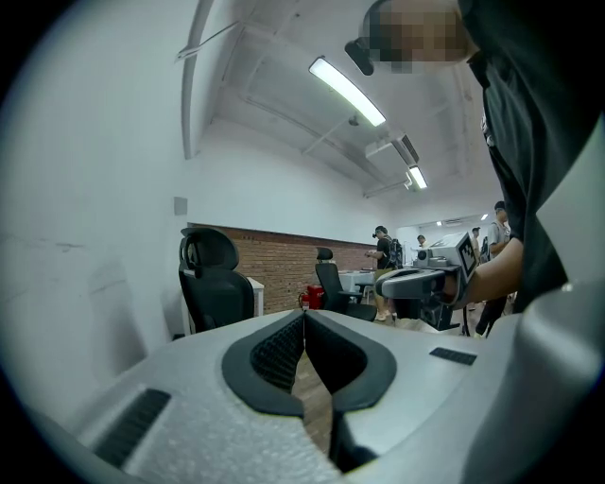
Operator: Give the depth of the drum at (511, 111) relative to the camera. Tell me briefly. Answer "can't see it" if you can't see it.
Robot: can't see it
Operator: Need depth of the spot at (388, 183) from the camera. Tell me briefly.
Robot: It's 372 centimetres away.
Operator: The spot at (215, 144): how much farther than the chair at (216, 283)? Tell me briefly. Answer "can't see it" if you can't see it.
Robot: About 122 centimetres further away.
